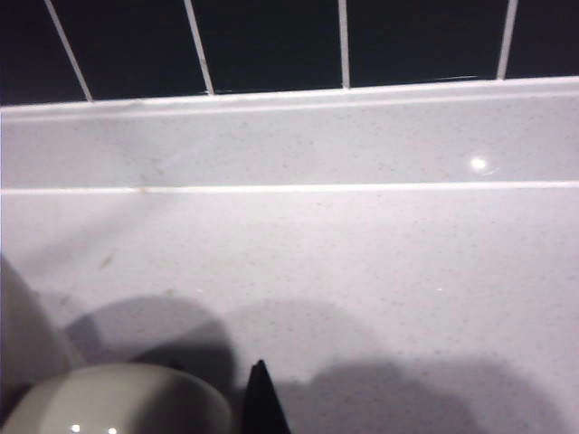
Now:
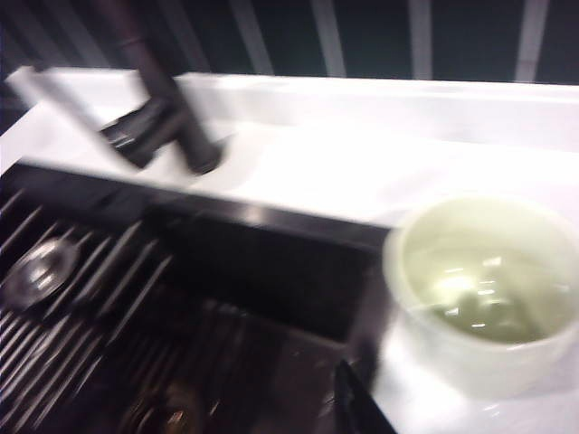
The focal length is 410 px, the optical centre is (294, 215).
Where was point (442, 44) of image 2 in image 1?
[82, 43]
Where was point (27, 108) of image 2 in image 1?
out of view
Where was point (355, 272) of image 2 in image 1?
out of view
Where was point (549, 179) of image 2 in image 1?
[256, 219]
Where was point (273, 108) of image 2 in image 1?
out of view
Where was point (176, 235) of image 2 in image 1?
out of view
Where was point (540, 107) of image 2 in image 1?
[223, 121]
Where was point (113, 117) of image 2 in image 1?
out of view
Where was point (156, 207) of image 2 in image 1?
out of view
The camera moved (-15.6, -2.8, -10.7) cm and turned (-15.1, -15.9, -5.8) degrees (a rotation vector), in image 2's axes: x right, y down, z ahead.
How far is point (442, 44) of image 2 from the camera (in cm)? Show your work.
Match in image 1: (82, 43)
Lens distortion: small
Corrected for the turn = (82, 43) rotated by (15.1, 15.9, 5.8) degrees = (214, -95)
Parallax in x = 214 - 442 = -228 px
Pixels from centre = 214 - 294 = -80 px
Depth = (focal length * move right - pixels from centre * move ahead) / parallax = (410 * (-15.6) - (-80) * (-10.7)) / (-228) = (-6396 - 856) / (-228) = -7252 / (-228) = 31.8 cm
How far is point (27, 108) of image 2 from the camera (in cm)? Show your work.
Match in image 1: out of view, so can't triangulate
Depth ~ 64.9 cm
